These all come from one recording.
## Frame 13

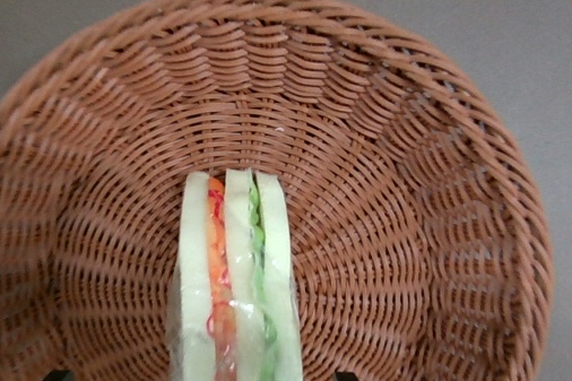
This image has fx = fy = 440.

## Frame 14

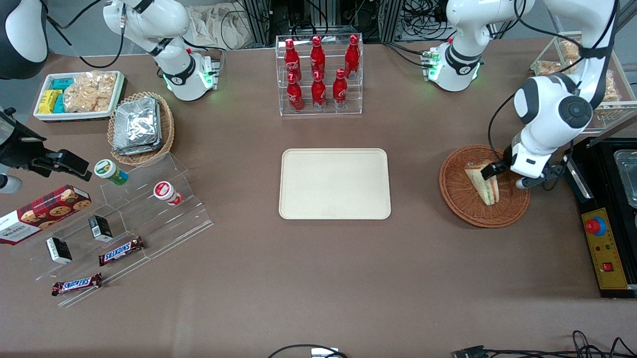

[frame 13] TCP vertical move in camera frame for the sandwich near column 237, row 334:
up
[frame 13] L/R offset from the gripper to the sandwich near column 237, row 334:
1.2cm to the right
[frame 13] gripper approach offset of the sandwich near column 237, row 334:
1.3cm
